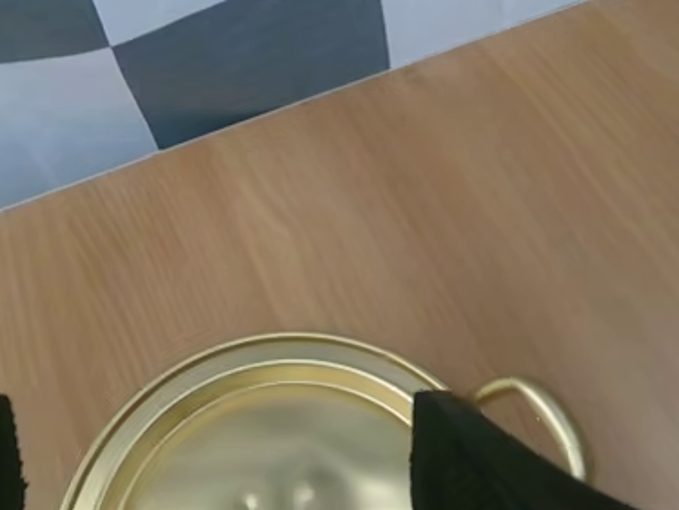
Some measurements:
In camera coordinates, the thin gold lid near (216, 505) has a depth of 26 centimetres.
The camera sees the spot at pixel (440, 40) at a depth of 45 centimetres.
Of the spot at pixel (373, 480) and the spot at pixel (609, 305), the camera is closer to the spot at pixel (373, 480).
From the camera's viewpoint, the closer of the spot at pixel (378, 505) and the spot at pixel (538, 82) is the spot at pixel (378, 505).
Looking at the spot at pixel (496, 216) and the spot at pixel (342, 476), what sits nearer the lens is the spot at pixel (342, 476).
The spot at pixel (373, 480) and the thin gold lid near (216, 505) are 6 centimetres apart.
